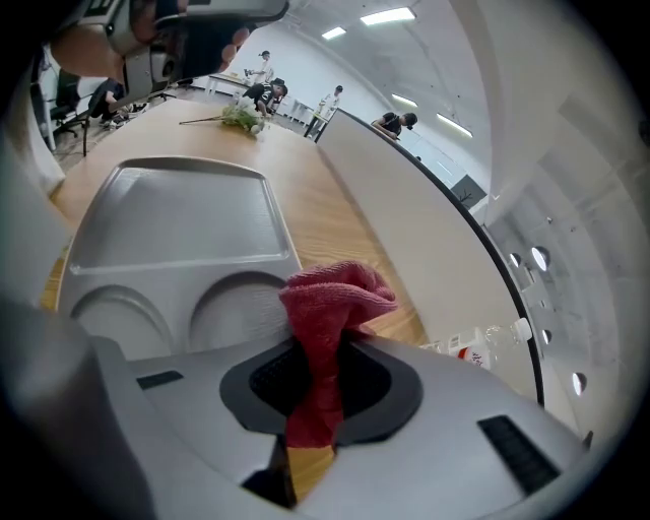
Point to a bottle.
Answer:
(488, 346)

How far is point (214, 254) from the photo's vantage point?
0.350 feet

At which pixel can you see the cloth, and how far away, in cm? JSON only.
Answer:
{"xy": [335, 306], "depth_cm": 8.3}

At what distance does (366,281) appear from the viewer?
9.6 centimetres

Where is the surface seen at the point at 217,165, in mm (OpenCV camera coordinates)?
(-135, -115, 153)

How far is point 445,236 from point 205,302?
0.47m

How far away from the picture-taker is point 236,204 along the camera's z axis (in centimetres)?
14.7

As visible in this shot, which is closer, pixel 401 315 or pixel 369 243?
pixel 401 315

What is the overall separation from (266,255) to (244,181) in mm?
116

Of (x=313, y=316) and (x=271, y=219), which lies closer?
(x=313, y=316)

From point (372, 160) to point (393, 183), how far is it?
0.14m

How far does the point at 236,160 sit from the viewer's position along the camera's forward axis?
31.7cm

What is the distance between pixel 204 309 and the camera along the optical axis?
0.08 metres

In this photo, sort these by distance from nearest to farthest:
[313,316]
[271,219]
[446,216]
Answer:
[313,316] < [271,219] < [446,216]

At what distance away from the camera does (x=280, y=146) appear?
505 millimetres

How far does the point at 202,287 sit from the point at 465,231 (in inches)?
18.78

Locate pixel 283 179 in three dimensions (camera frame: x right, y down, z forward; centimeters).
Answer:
(-11.2, -21.0, 38.4)

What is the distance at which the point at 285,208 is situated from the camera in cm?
32.1

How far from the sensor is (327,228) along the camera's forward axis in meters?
0.37
